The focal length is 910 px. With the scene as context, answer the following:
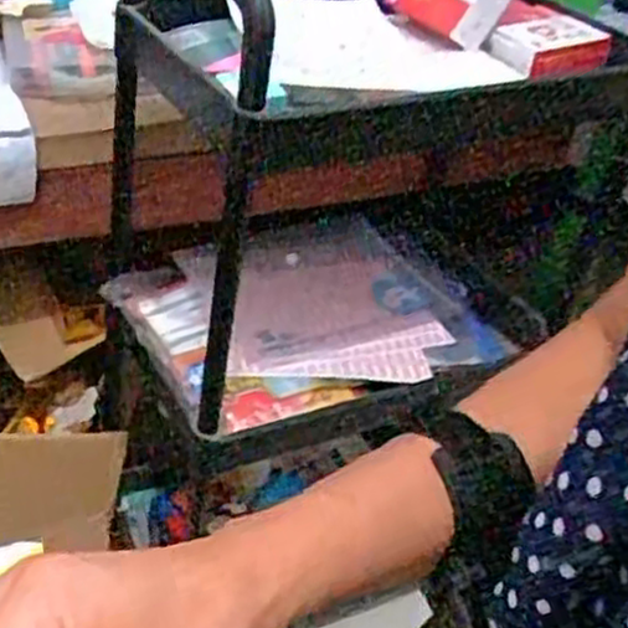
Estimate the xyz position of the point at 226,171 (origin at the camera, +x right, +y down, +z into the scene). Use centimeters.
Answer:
(-8.3, -13.4, 85.3)

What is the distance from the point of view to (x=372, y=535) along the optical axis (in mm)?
340

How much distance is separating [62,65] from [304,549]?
60.1cm

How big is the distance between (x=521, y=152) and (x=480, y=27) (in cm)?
11.4

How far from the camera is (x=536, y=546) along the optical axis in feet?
1.018

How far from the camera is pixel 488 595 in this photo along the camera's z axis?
13.05 inches

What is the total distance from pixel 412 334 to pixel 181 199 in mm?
249

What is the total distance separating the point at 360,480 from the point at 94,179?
52.1 cm

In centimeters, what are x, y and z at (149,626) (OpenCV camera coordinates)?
(-5.3, 10.0, 29.2)

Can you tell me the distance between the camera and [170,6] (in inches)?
27.62

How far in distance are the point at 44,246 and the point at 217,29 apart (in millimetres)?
263

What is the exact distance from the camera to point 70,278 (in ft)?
2.807

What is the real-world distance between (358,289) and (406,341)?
78 millimetres

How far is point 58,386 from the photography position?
35.13 inches

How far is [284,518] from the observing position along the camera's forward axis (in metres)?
0.337

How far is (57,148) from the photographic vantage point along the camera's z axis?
757mm

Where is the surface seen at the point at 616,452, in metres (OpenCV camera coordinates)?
(0.088, 0.041, 0.292)

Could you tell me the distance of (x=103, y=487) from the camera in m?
0.834
